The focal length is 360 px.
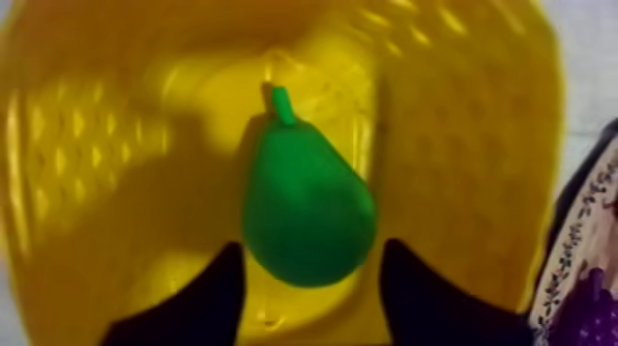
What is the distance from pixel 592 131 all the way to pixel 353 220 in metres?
0.217

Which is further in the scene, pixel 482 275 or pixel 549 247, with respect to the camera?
pixel 549 247

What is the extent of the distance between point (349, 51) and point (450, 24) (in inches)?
3.08

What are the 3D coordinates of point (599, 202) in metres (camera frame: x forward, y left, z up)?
(0.212, -0.231, -0.021)

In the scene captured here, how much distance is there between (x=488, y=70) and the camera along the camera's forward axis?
119mm

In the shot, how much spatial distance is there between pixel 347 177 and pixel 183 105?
103 millimetres

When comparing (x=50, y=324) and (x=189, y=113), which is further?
(x=189, y=113)

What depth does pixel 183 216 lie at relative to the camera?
8.11 inches

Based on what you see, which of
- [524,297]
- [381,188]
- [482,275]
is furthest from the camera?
[381,188]

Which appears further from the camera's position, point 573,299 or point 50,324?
point 573,299

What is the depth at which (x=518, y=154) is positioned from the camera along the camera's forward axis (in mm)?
110

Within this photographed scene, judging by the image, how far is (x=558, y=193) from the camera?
219 millimetres

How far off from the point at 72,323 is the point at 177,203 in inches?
3.80

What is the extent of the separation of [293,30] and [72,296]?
176mm

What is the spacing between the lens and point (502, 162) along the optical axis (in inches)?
4.67

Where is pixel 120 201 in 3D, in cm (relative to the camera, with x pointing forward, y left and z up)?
(17.1, 10.0, -1.3)

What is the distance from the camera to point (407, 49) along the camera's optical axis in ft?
0.531

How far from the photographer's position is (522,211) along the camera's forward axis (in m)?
0.107

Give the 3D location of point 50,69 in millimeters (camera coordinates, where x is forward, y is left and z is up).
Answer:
(107, 100, 41)

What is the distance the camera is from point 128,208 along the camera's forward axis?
177 millimetres

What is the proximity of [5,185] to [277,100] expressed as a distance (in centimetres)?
13.9

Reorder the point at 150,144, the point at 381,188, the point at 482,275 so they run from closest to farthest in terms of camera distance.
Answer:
the point at 482,275
the point at 150,144
the point at 381,188

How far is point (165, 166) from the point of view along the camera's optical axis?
0.195m
